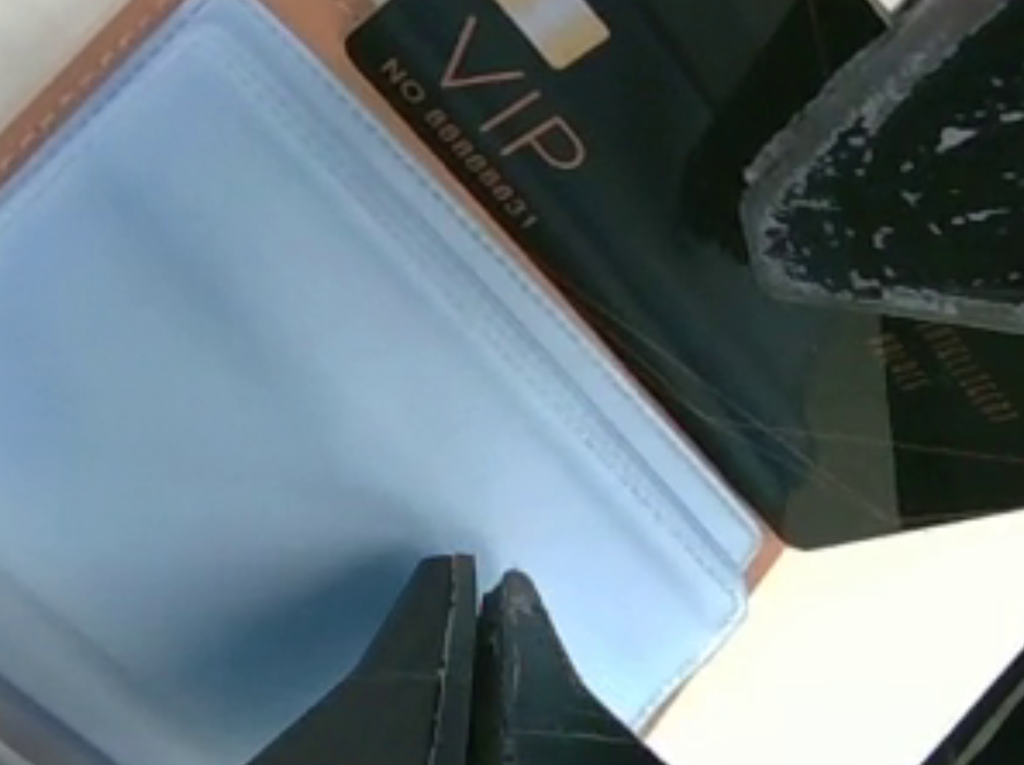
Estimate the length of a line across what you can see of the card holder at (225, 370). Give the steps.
Actual size: about 7.0 cm
Edge pixels: (56, 723), (512, 262)
Apparent size = sqrt((512 - 56)^2 + (723 - 262)^2) = 648 px
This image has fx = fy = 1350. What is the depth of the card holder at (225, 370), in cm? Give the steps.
Depth = focal length * actual size / apparent size = 1350 * 7.0 / 648 = 14.6 cm
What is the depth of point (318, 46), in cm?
14.9
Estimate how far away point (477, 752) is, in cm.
9.5
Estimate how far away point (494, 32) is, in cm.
13.5
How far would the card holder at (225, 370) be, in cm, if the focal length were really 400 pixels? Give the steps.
Depth = focal length * actual size / apparent size = 400 * 7.0 / 648 = 4.3 cm
